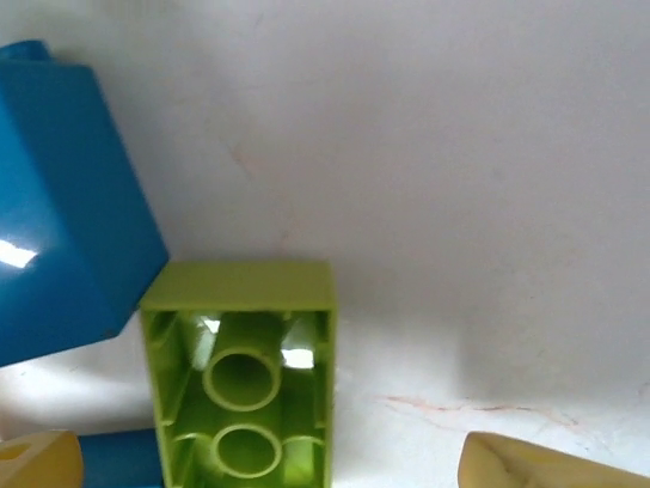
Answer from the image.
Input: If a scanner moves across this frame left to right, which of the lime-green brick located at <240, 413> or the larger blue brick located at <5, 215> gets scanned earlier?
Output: The larger blue brick.
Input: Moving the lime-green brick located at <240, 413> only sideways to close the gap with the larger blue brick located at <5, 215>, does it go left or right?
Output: Left.
